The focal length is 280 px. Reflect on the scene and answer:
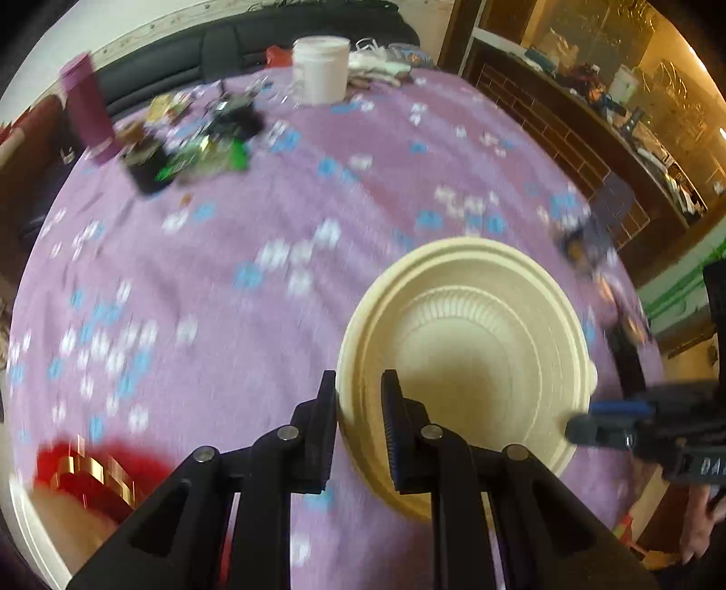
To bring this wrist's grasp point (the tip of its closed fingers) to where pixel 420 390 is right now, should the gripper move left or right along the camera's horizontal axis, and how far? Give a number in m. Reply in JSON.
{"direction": "right", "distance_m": 0.032}

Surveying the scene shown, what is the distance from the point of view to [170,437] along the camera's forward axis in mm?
152

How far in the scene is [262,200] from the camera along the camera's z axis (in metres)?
0.247

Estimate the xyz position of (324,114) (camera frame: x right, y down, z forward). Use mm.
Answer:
(-54, -274, 329)

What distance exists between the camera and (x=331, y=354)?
0.196m

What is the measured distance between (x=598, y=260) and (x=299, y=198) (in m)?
0.380

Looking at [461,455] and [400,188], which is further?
[400,188]

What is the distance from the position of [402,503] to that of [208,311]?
18.9 cm

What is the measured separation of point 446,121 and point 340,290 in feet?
1.068

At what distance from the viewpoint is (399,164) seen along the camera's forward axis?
0.952 feet

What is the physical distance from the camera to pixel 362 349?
114 mm

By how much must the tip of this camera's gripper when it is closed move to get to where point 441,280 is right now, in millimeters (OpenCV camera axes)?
(43, -48, 14)

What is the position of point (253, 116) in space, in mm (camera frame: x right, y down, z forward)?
(-137, -238, 273)

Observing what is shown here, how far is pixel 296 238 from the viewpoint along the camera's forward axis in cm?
23.2

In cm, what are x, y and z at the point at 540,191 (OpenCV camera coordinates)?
(25.7, -16.4, 31.7)

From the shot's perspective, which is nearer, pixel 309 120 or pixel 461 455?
pixel 461 455

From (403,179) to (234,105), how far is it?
22.9cm

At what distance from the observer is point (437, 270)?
5.38 inches

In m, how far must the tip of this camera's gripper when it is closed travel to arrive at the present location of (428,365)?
0.041

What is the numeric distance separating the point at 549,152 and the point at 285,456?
113.5 centimetres

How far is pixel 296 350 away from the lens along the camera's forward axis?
19.4 cm

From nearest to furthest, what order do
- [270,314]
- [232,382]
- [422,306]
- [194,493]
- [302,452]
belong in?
[194,493], [302,452], [422,306], [232,382], [270,314]

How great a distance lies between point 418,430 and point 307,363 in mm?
126

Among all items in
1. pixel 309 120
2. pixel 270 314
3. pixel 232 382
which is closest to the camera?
pixel 232 382

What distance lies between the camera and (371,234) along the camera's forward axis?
0.238m

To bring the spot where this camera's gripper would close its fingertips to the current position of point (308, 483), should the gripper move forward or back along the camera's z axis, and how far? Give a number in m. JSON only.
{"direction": "back", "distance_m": 0.067}
